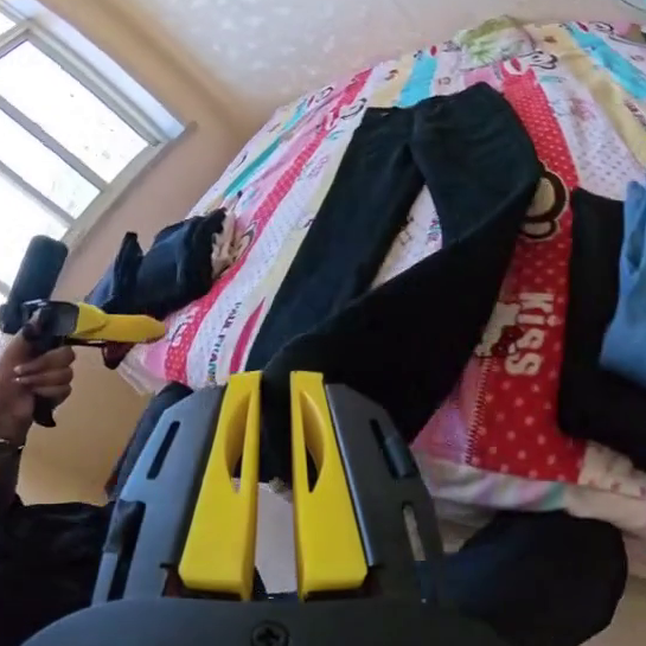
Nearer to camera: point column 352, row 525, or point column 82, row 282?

Point column 352, row 525

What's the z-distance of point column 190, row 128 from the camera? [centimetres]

163.2 centimeters

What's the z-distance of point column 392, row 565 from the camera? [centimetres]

5.5 centimeters

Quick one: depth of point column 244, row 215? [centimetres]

88.4 centimeters

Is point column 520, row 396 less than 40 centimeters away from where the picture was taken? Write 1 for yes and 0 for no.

1

